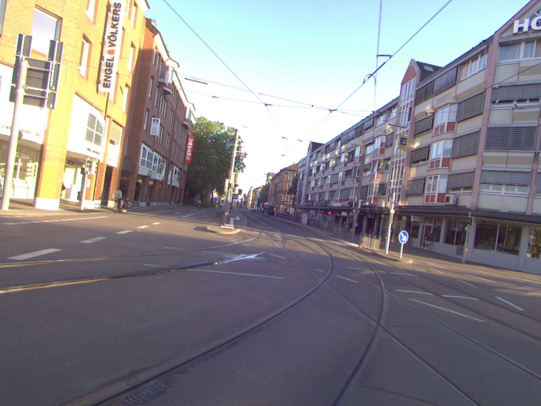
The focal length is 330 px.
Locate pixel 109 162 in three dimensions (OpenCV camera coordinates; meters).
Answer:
(-12.68, -3.05, 26.90)

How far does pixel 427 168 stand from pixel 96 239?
29.7m

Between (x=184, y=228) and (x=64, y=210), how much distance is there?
23.7 feet

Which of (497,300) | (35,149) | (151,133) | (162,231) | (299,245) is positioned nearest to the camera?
(497,300)

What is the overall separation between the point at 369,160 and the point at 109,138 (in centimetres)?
3278

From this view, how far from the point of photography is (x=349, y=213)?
47847 millimetres

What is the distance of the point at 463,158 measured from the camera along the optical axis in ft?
87.2

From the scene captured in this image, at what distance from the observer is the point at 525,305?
8.61m

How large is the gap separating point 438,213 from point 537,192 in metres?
6.88

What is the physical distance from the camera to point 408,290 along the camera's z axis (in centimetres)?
847

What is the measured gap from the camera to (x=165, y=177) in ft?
158

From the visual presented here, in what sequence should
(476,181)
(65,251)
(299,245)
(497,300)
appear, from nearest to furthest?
1. (65,251)
2. (497,300)
3. (299,245)
4. (476,181)

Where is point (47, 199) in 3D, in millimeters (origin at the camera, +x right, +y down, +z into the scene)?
(-12078, -189, 18545)

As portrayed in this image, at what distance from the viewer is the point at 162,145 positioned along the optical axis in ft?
142

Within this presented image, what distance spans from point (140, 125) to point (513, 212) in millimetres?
32534

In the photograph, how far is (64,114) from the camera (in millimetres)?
18824

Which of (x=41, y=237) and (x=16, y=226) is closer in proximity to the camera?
(x=41, y=237)

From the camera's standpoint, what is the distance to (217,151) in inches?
3141

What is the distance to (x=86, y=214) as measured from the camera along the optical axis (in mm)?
19738

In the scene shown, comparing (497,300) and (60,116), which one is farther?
(60,116)

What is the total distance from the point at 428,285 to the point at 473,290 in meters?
1.53

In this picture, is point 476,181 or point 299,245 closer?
point 299,245

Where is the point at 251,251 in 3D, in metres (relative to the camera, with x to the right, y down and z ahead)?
(-0.66, 1.66, 11.88)
